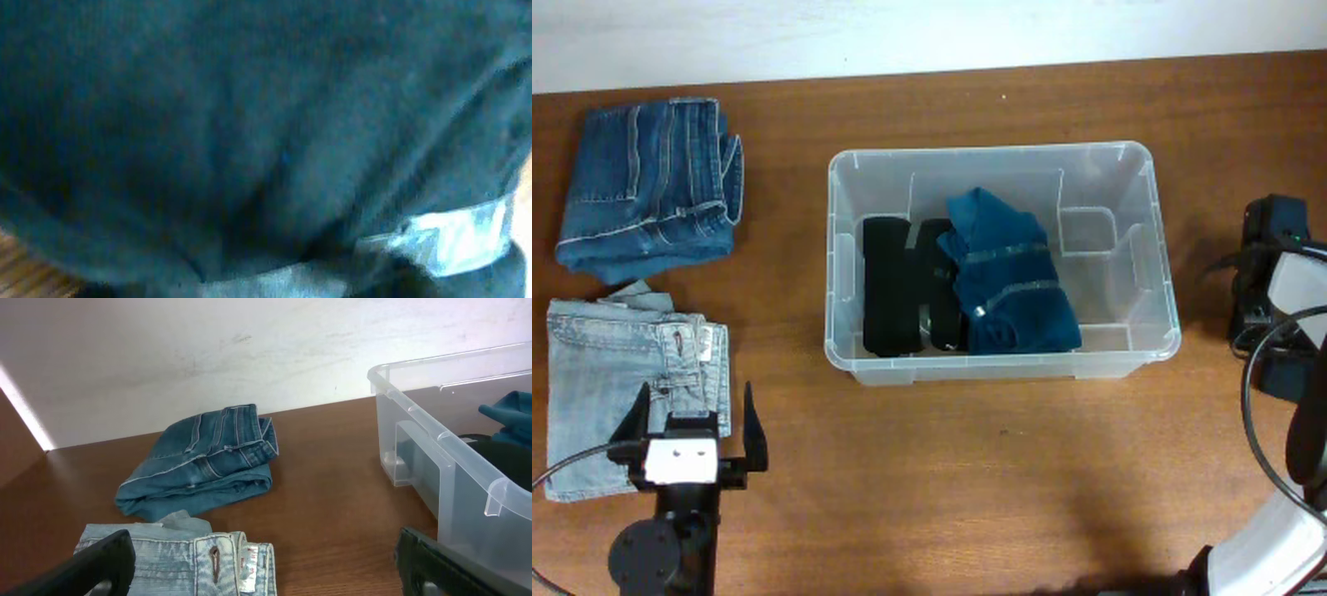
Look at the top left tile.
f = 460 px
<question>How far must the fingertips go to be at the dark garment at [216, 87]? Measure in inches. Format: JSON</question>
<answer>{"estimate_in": 1.7}</answer>
